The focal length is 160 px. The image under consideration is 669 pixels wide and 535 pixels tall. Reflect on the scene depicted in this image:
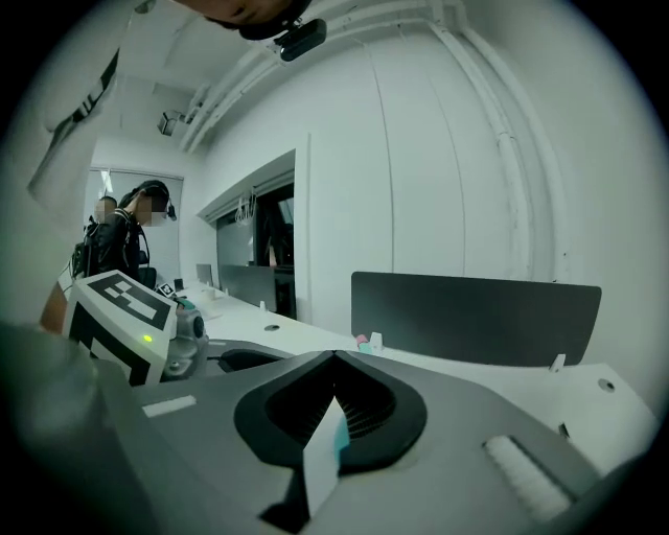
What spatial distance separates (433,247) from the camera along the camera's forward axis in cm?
59.0

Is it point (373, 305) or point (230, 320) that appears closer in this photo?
point (373, 305)

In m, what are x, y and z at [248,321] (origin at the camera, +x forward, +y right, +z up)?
(0.690, -0.416, -0.244)

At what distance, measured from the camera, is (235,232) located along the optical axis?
1.981m

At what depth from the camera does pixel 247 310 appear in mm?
826

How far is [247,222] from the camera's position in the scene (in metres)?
1.593

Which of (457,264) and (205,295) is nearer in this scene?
(457,264)

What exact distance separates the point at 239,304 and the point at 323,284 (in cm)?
57.7

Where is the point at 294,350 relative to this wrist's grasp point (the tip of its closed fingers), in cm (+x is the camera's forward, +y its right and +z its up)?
(37.7, -12.6, -21.2)

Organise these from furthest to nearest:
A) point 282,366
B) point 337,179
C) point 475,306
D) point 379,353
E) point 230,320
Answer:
1. point 337,179
2. point 230,320
3. point 379,353
4. point 475,306
5. point 282,366

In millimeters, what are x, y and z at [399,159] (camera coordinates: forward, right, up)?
(609, 304, 518)

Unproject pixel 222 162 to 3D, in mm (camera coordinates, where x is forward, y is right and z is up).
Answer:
(1509, -1417, 1377)

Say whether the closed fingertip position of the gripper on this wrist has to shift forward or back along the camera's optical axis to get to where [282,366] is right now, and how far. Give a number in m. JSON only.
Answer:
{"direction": "back", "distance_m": 0.029}

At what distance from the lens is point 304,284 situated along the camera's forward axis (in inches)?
36.05

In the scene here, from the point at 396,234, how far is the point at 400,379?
682mm

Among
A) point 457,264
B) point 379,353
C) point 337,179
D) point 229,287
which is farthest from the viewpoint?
point 229,287

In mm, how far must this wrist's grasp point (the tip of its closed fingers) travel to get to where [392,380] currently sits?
56

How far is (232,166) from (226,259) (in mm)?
1411

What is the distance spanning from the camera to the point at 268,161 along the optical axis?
1.044 m

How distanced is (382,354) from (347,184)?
2.548 feet

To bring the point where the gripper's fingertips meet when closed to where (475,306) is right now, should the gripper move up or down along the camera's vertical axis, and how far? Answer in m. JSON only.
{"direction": "down", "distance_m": 0.039}

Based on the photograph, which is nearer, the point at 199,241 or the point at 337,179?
the point at 337,179

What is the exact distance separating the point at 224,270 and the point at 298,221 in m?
0.780

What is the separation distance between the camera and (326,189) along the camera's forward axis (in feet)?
2.669

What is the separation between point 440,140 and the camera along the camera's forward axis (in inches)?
19.84

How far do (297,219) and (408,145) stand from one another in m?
0.710

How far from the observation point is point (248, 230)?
5.824 feet
